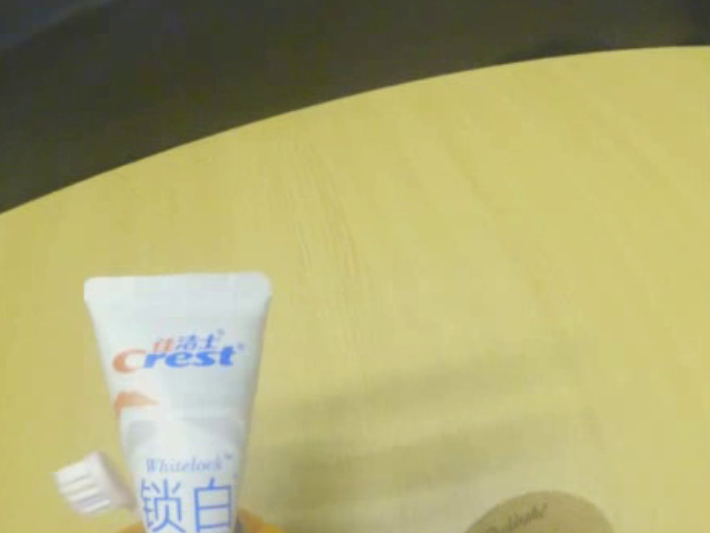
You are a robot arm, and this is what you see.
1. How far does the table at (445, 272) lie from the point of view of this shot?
346 millimeters.
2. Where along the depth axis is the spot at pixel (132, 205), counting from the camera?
478 millimeters.
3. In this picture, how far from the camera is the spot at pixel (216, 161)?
494 millimeters.
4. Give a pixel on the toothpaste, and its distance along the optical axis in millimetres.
(182, 433), 101 millimeters
